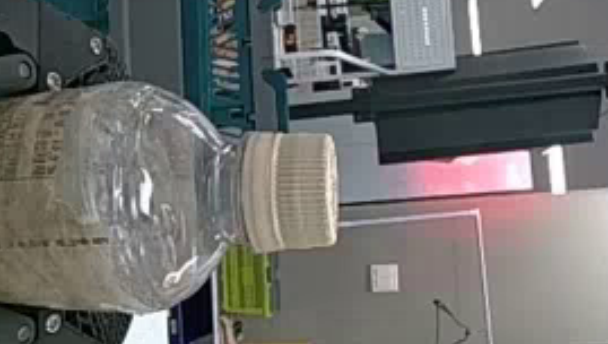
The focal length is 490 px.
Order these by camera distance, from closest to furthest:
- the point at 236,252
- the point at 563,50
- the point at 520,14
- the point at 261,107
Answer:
the point at 261,107 → the point at 563,50 → the point at 236,252 → the point at 520,14

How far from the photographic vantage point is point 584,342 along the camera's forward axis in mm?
2040

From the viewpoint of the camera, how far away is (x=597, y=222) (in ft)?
6.922

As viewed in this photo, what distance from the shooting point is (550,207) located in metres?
2.154

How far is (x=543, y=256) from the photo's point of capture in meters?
2.124

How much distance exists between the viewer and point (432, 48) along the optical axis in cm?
162.5

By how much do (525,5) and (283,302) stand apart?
12.015ft

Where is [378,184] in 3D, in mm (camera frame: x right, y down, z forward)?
(351, 60, 2306)

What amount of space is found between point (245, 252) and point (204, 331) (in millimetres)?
371

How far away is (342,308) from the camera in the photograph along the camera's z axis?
2.230 m

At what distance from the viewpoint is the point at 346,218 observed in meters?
2.300

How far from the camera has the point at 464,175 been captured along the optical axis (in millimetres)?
2250

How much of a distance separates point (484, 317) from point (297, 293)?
33.30 inches

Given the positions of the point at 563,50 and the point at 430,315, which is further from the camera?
the point at 430,315

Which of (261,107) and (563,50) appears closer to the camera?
(261,107)

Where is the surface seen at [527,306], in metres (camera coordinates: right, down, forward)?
(0.985, 0.593, 2.102)

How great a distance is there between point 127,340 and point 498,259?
185.2 cm

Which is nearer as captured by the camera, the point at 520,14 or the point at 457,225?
the point at 457,225

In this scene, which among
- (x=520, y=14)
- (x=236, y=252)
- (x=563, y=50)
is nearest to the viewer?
(x=563, y=50)

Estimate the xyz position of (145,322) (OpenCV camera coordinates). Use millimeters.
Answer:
(-240, 228, 736)

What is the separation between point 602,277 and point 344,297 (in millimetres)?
1129

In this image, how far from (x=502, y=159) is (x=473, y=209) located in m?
0.265

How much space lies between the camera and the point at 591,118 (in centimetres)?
154.5
